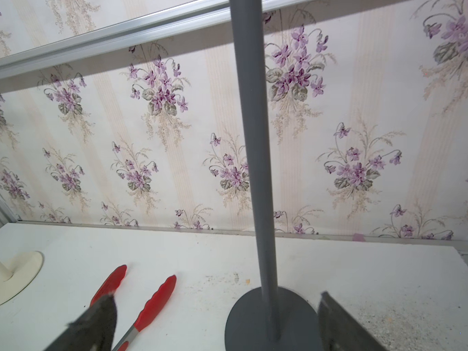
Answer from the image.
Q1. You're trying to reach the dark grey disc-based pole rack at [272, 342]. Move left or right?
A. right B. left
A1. A.

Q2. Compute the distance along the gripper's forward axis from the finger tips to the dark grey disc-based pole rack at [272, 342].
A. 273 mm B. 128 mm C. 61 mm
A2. B.

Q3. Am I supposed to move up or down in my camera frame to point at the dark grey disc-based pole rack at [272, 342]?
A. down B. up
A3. A.

